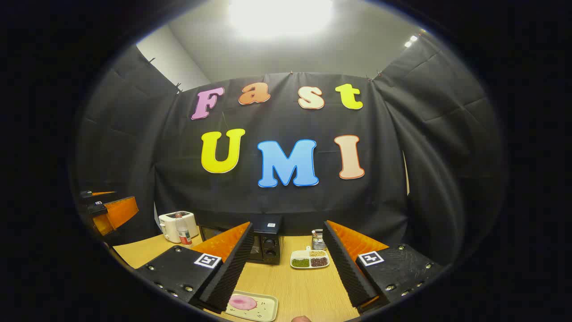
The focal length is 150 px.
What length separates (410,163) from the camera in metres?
0.71

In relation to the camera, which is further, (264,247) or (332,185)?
(332,185)

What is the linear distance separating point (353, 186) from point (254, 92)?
1.02m

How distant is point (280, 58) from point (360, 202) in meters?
2.45

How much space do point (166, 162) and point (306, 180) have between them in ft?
3.46

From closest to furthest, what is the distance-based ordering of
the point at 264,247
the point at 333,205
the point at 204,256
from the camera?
the point at 204,256
the point at 264,247
the point at 333,205

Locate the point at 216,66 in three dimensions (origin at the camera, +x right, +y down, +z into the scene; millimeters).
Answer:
(-1284, -2007, 1742)

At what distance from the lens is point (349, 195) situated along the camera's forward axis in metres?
0.78

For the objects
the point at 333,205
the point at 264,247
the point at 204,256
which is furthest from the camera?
the point at 333,205

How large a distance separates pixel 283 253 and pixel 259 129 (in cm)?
80.7

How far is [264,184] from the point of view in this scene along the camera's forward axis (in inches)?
31.93

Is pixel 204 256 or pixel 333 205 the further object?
pixel 333 205

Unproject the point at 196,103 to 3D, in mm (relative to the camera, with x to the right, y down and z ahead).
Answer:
(-780, -592, 947)

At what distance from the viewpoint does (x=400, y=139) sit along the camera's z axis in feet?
2.59

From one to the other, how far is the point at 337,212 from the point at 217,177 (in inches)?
30.70

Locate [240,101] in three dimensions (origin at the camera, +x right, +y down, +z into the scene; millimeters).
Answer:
(-348, -535, 932)

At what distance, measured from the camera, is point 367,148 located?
832 millimetres

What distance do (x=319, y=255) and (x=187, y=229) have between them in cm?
59.8

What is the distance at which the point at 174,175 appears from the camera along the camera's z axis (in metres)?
0.83

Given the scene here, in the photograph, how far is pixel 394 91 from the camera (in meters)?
0.75

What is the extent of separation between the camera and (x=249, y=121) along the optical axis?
2.922 ft

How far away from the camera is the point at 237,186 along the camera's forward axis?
0.82 meters

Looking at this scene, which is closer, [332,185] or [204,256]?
[204,256]
